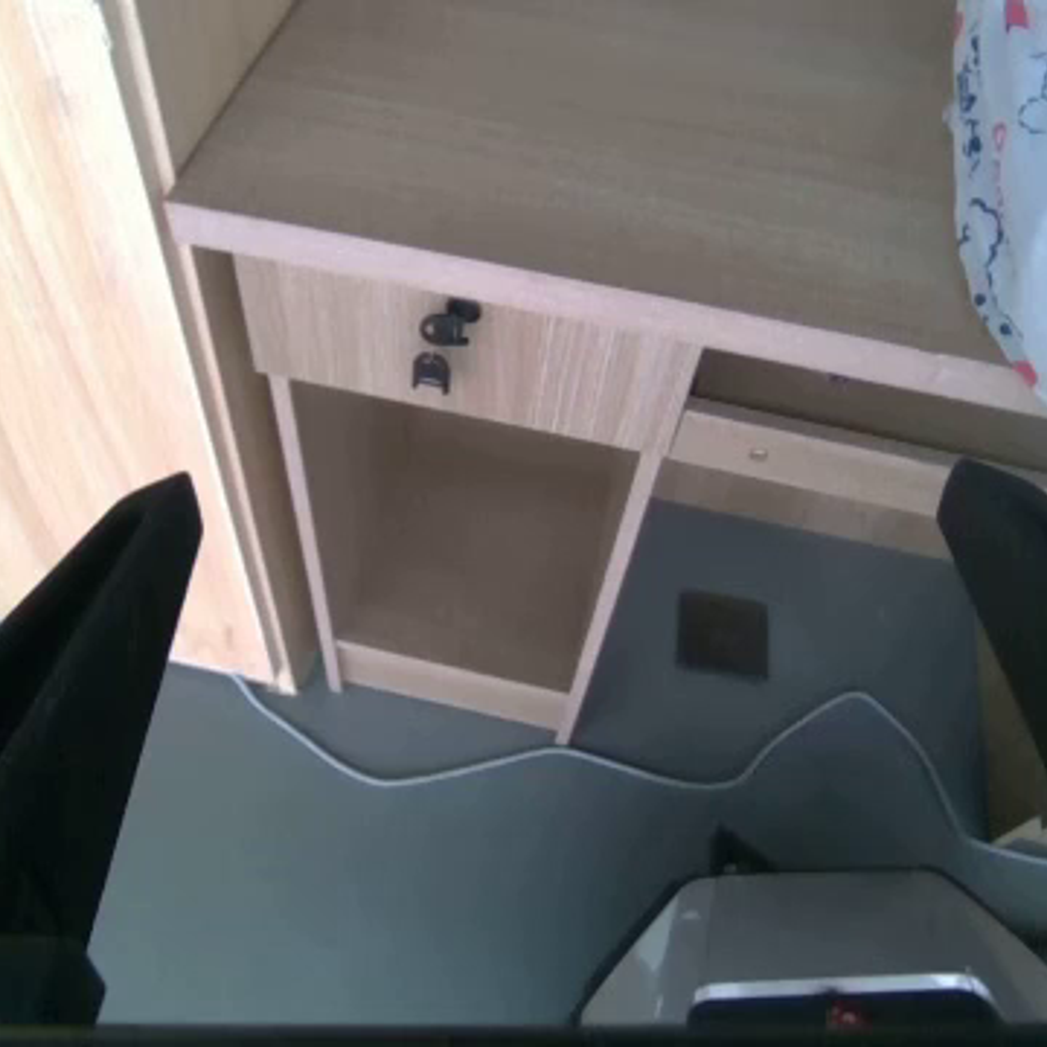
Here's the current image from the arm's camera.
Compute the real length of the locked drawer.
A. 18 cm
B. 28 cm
B.
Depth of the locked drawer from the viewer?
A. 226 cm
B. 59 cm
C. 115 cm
B.
